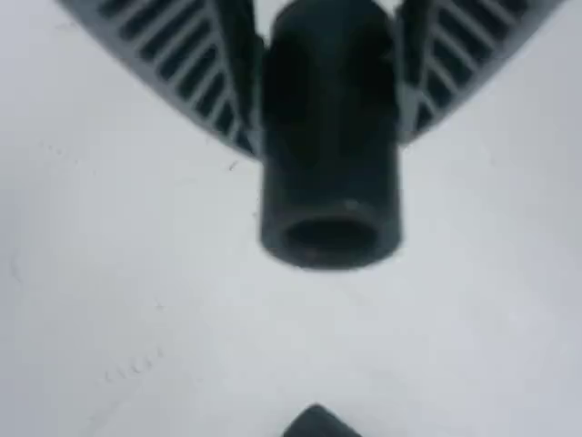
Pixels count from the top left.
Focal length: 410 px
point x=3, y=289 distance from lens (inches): 8.1
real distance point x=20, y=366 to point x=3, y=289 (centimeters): 4.5
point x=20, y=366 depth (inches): 8.6
